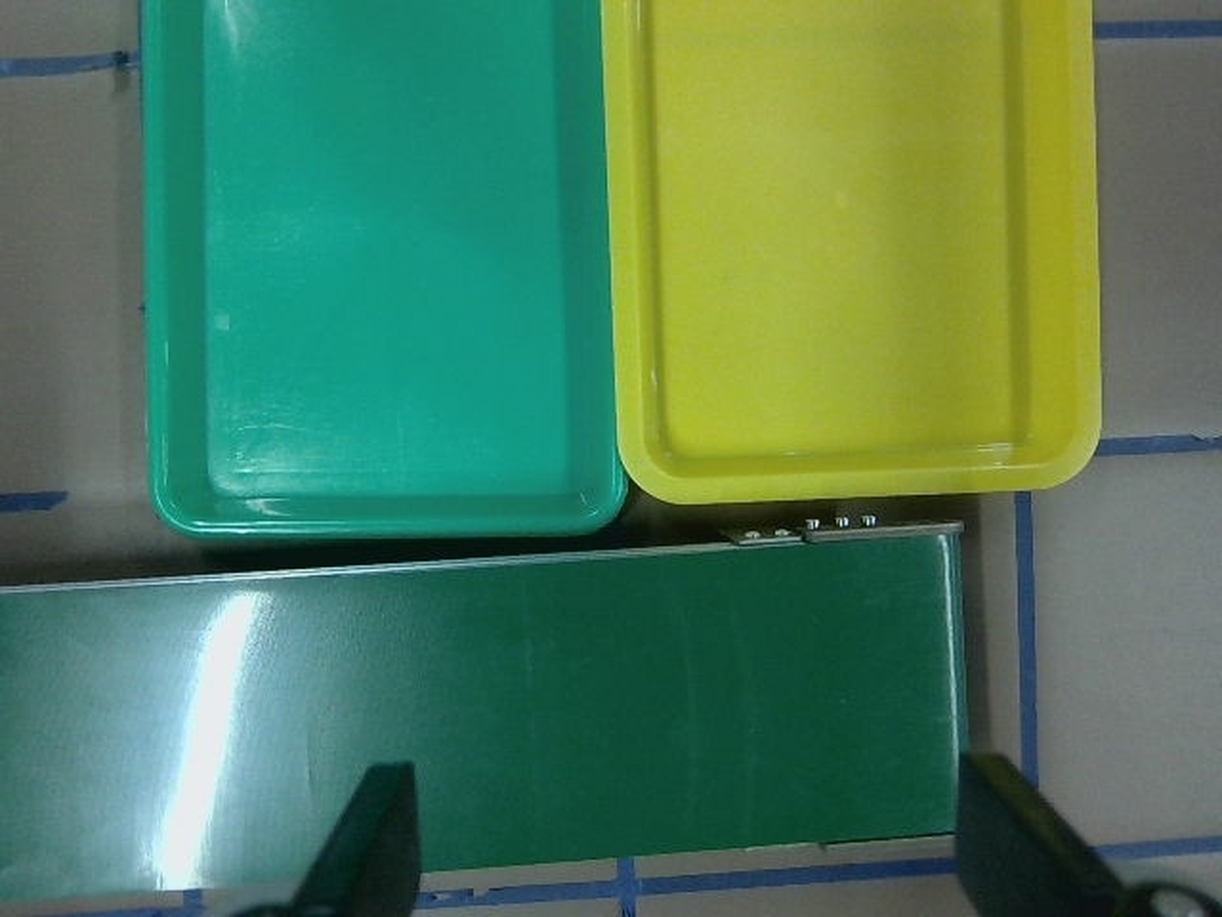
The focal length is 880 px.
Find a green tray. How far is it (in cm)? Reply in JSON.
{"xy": [379, 287], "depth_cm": 49.2}
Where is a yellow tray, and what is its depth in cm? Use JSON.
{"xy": [854, 247], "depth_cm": 50.5}
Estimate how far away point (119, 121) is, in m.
0.488
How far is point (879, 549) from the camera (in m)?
0.439
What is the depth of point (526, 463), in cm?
49.9
